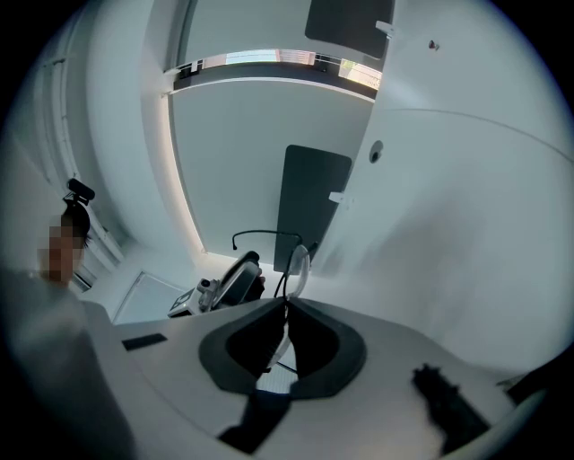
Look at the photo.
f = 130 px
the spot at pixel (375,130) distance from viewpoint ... 31.6 centimeters
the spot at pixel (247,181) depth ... 68.2 centimeters
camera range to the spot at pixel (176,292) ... 90.7 centimeters
